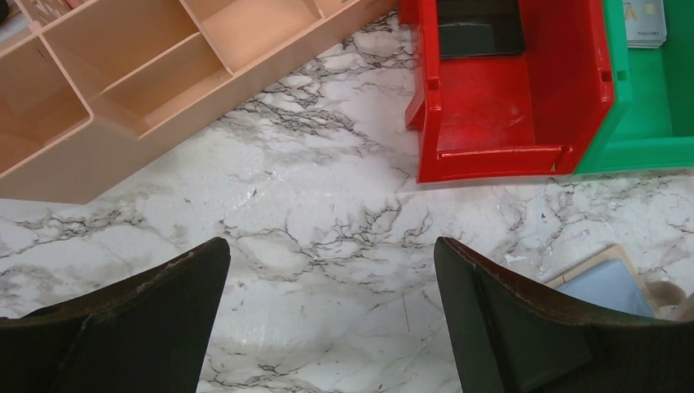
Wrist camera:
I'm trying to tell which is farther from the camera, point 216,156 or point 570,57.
point 216,156

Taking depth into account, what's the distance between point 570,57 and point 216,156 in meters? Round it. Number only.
0.28

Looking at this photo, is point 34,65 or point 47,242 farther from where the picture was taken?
point 47,242

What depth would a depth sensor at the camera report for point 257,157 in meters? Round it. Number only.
0.29

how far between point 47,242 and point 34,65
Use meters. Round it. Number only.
0.14

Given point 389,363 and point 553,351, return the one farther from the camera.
point 389,363

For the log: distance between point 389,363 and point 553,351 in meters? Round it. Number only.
0.24

